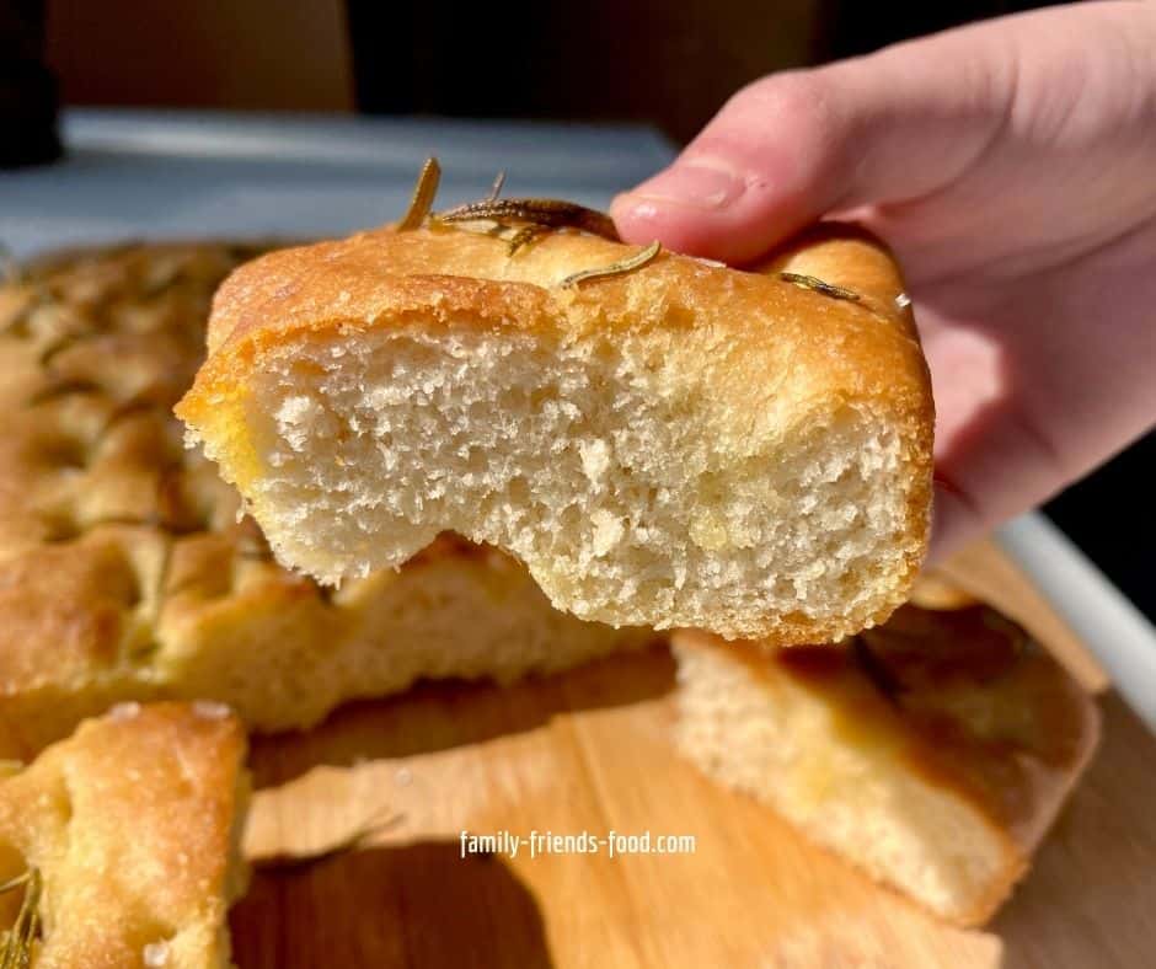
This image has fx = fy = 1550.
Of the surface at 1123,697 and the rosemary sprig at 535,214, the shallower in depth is the rosemary sprig at 535,214.
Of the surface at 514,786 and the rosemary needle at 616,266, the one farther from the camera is the surface at 514,786.
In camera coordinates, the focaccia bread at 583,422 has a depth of 7.2 inches.
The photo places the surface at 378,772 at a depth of 10.5 inches.
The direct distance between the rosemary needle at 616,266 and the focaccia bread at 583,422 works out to 0.8 inches.
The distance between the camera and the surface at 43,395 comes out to 11.6 inches.
